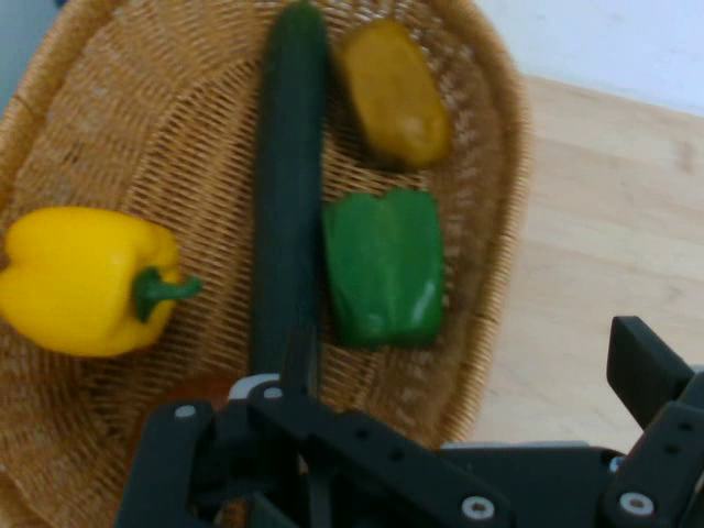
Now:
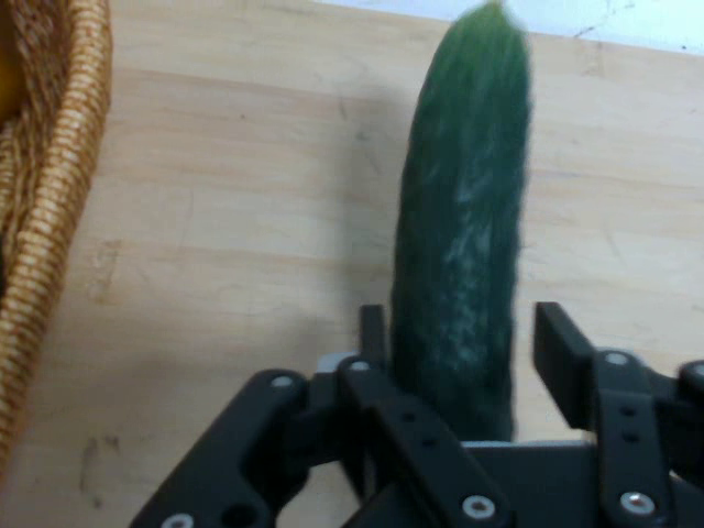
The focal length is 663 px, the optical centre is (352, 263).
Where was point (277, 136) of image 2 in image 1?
[572, 181]
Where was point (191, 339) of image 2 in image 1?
[522, 295]
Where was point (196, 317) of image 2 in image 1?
[525, 283]
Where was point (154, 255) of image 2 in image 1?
hidden
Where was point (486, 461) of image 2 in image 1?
on the gripper
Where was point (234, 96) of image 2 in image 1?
[547, 153]
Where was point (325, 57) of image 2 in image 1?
[602, 132]
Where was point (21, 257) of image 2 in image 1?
[504, 247]
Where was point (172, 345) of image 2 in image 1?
[512, 298]
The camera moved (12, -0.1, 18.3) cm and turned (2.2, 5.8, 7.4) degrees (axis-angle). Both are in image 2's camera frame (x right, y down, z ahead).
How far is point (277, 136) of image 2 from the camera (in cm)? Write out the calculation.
Match in image 1: (572, 181)
Lens distortion: small
With the camera's turn undone = (572, 181) rotated by (-2.2, -5.8, -7.4) degrees = (489, 186)
Disparity in x = 489 - 277 = 212 px
Pixels from centre = 489 - 352 = 137 px
Depth = (focal length * move right - pixels from centre * move ahead) / disparity = (663 * 12 - 137 * 18.3) / 212 = (7956 - 2507.1) / 212 = 5448.9 / 212 = 25.7 cm
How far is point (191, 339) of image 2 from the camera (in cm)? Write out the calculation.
Match in image 1: (522, 295)
Lens distortion: small
With the camera's turn undone = (522, 295) rotated by (-2.2, -5.8, -7.4) degrees = (457, 302)
Disparity in x = 457 - 191 = 266 px
Pixels from centre = 457 - 352 = 105 px
Depth = (focal length * move right - pixels from centre * move ahead) / disparity = (663 * 12 - 105 * 18.3) / 266 = (7956 - 1921.5) / 266 = 6034.5 / 266 = 22.7 cm
